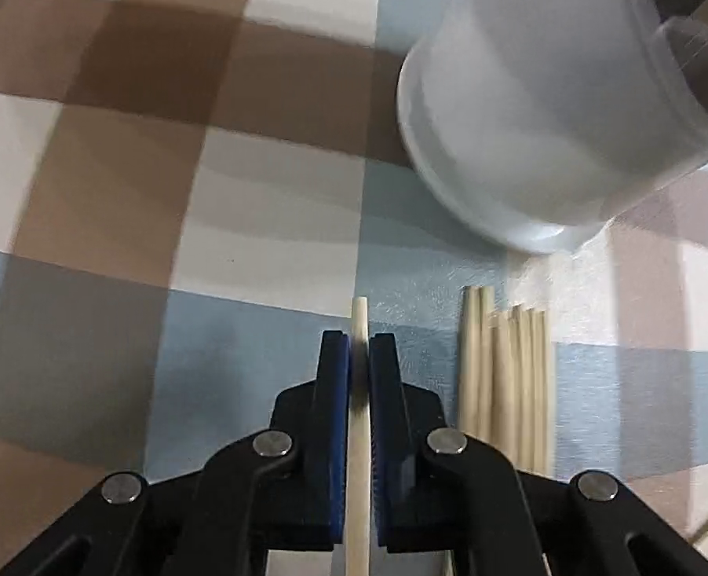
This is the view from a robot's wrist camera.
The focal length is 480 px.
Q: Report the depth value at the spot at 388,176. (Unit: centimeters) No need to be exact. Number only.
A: 19
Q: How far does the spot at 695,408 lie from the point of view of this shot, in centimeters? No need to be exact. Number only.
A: 21
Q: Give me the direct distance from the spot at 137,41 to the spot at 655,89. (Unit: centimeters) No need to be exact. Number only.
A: 20
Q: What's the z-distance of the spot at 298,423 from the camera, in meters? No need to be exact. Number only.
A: 0.09
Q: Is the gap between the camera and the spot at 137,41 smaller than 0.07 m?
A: no
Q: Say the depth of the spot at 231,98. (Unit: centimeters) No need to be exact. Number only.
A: 18
